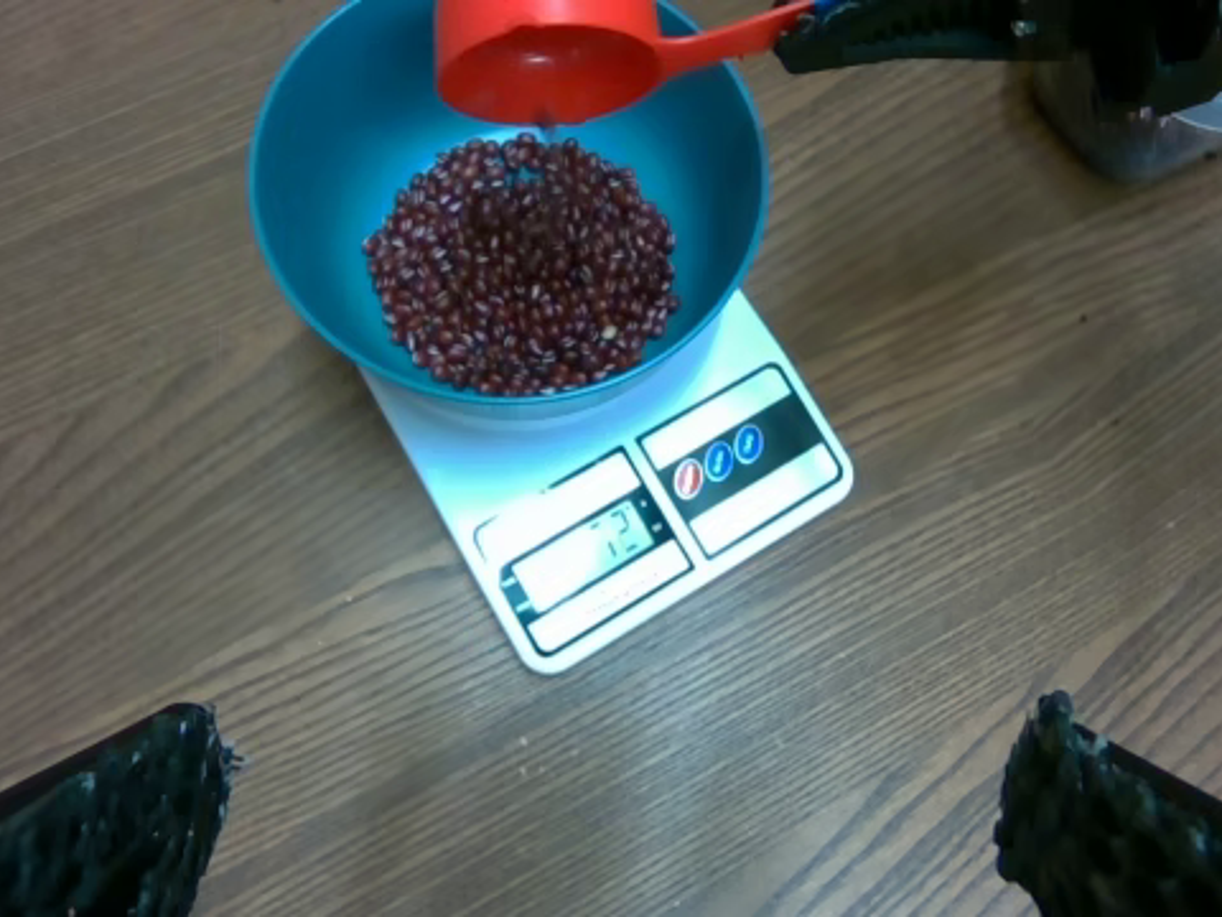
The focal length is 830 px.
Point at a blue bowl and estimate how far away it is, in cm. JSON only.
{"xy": [357, 123], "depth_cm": 30.5}
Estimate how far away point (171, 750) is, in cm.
8.6
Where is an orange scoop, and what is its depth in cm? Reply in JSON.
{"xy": [551, 62], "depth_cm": 22.6}
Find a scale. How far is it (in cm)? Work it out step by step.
Position in the image: (612, 500)
Edge pixels: (451, 531), (778, 344)
Size in the image = sqrt((778 - 451)^2 + (531 - 344)^2) = 377 px
Physical size: about 15.1 cm
Distance = focal length * physical size / size in the image = 830 * 15.1 / 377 = 33.2 cm
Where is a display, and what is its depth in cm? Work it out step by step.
Position in the image: (589, 551)
Edge pixels: (525, 589), (642, 521)
Size in the image = sqrt((642 - 525)^2 + (589 - 521)^2) = 135 px
Physical size: about 5.1 cm
Distance = focal length * physical size / size in the image = 830 * 5.1 / 135 = 31.4 cm
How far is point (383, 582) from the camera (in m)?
0.326
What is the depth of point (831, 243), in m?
0.383
